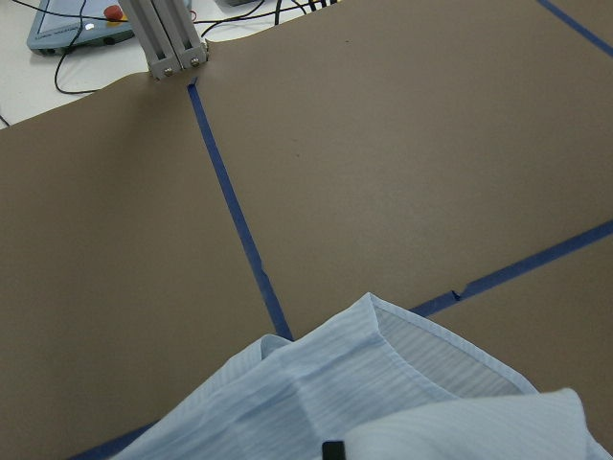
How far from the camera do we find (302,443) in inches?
10.42

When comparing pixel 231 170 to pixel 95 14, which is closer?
pixel 231 170

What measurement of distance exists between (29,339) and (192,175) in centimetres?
18.2

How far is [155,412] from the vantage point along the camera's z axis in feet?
0.947

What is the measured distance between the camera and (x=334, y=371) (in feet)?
0.926

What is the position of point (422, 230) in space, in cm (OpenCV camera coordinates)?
(8.8, 0.1, 33.7)

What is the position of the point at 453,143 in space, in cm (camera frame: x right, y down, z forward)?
(12.5, -7.3, 38.0)

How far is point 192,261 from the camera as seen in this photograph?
1.154ft

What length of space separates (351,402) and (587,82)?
0.350 meters

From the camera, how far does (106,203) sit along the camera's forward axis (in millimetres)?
399

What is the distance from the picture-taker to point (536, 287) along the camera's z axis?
29.7 centimetres

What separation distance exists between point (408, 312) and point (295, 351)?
8.0 cm

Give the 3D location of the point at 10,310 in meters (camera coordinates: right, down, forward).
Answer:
(-0.234, 0.065, 0.347)

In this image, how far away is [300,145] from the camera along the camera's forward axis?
40.6cm

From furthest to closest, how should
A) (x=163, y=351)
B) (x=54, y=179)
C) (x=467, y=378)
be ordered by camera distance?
1. (x=54, y=179)
2. (x=163, y=351)
3. (x=467, y=378)

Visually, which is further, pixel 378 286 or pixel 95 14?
pixel 95 14

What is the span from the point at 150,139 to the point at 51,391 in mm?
243

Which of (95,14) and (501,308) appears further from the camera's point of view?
(95,14)

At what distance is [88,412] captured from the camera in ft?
0.964

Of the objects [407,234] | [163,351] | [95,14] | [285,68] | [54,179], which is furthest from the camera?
[95,14]

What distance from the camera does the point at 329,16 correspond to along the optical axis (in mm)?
514

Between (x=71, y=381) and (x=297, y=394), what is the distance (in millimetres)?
161

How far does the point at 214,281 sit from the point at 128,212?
0.372 feet
